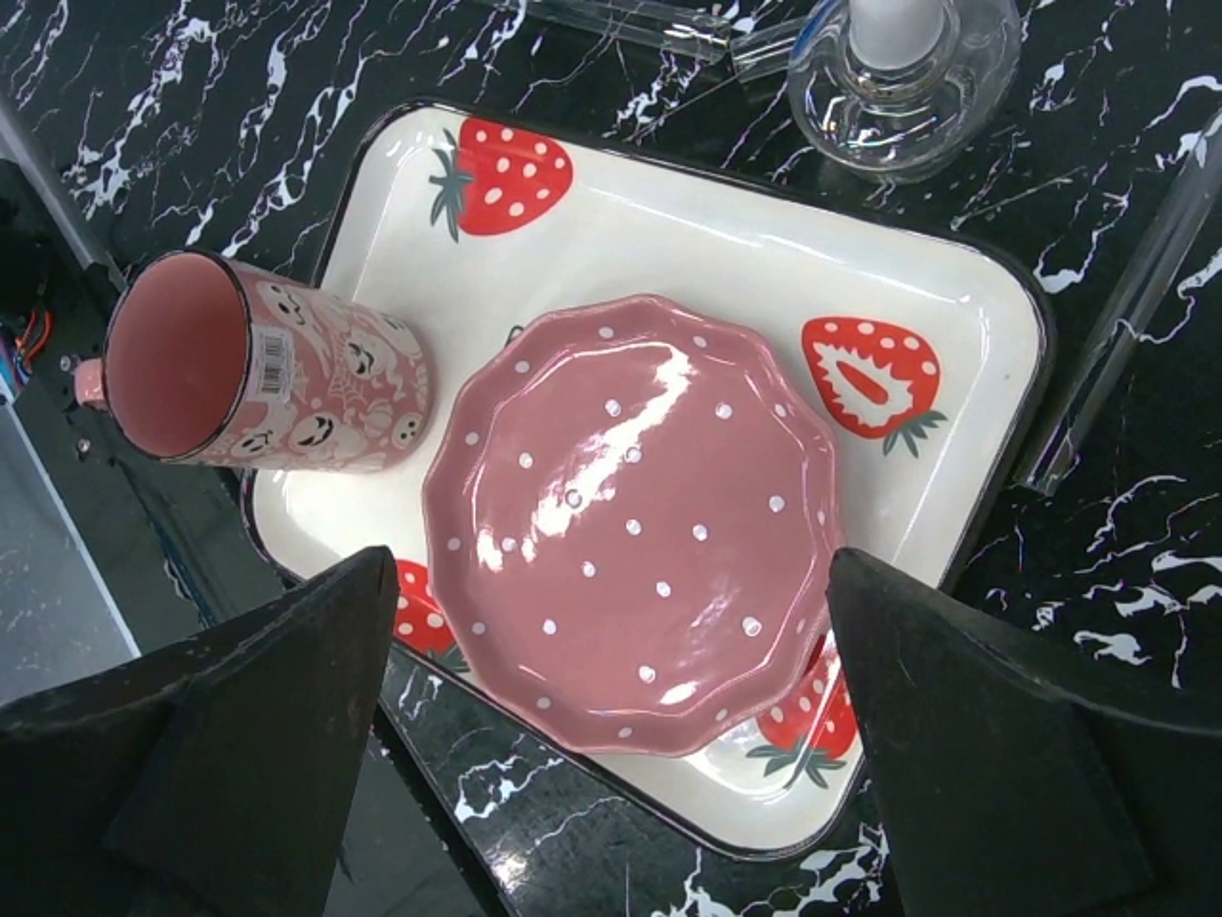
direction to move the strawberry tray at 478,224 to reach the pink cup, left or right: left
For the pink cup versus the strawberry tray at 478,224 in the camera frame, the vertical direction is down.
